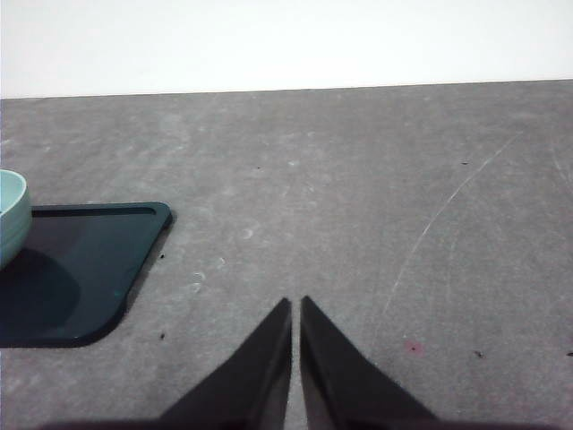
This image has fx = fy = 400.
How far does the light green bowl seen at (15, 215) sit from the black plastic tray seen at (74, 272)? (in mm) 59
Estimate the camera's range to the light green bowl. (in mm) 295
